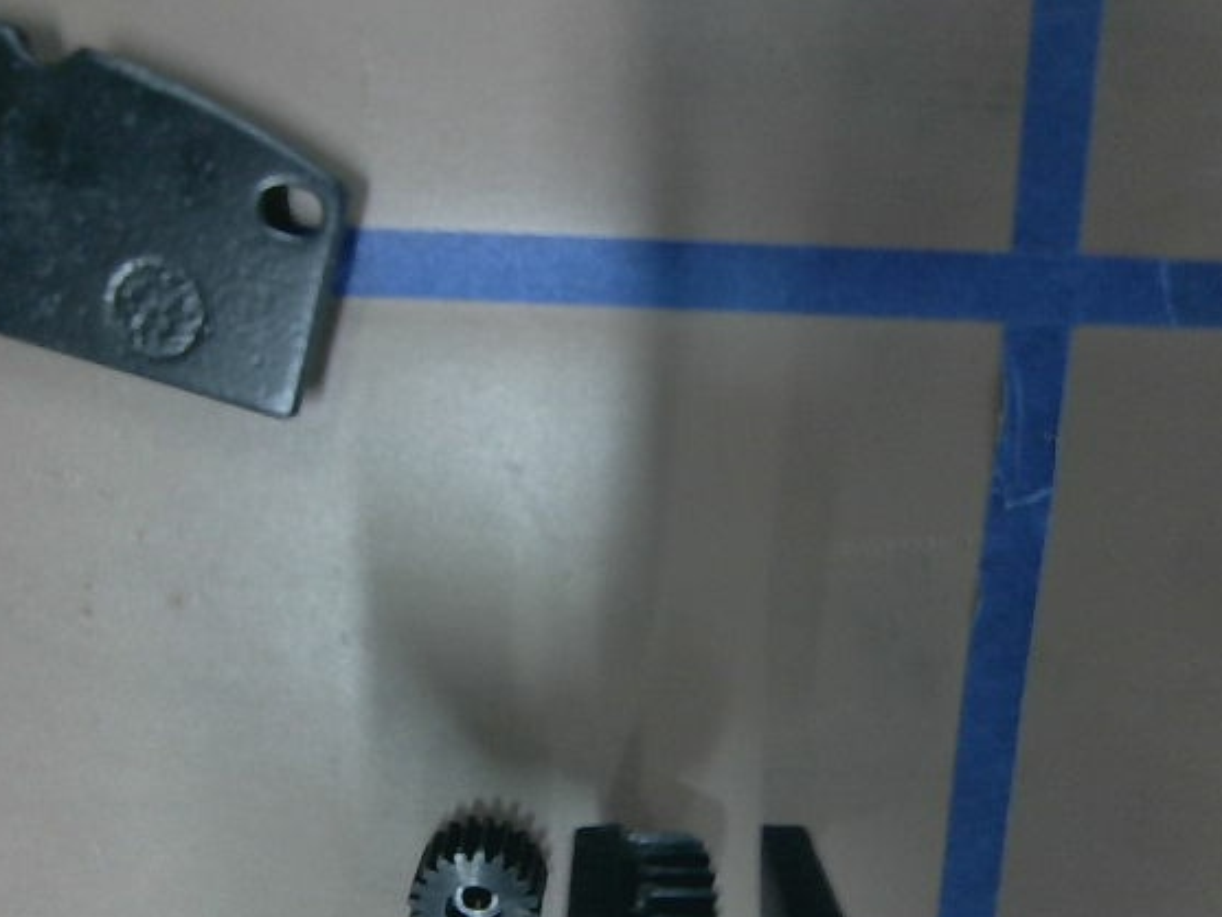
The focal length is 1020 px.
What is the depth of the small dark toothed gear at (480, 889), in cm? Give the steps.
Real size ≈ 2.0 cm
Endpoints: (419, 869), (538, 908)
Size in the image = √((538 - 419)² + (908 - 869)²) = 125 px
Depth = focal length · real size / size in the image = 1020 · 2.0 / 125 = 16.3 cm
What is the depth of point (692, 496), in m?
0.16
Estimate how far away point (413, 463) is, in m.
0.16
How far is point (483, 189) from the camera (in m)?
0.15
